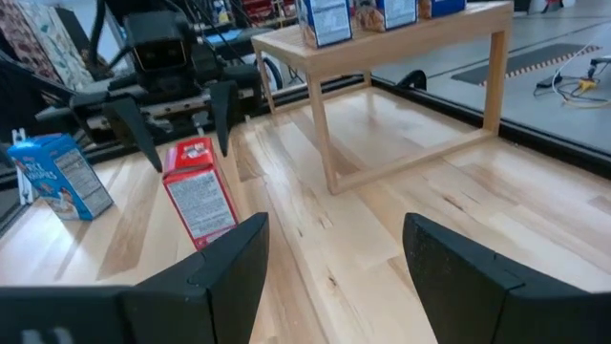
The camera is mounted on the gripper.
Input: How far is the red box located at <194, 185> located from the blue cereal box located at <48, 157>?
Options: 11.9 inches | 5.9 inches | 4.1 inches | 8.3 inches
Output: 11.9 inches
